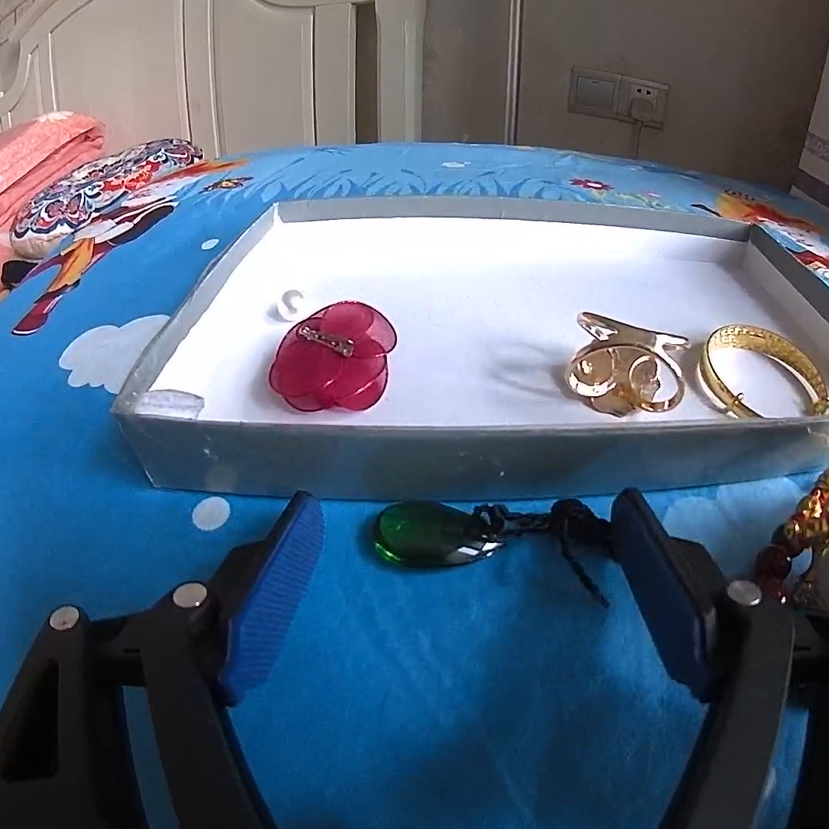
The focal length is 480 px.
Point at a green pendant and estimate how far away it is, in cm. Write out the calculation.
Pixel: (419, 533)
Edge pixels: (376, 534), (495, 534)
Size in the image = 495 - 376 = 119 px
Real size ≈ 3.1 cm
Depth = focal length × real size / size in the image = 480 × 3.1 / 119 = 12.5 cm
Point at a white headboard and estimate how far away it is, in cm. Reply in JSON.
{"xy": [182, 28], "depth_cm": 67.3}
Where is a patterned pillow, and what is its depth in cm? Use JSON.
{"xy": [78, 196], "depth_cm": 49.7}
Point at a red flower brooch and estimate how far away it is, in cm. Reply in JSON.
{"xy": [329, 361], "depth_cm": 14.7}
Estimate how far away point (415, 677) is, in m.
0.094
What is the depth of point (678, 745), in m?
0.078
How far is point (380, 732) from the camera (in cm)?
8.3
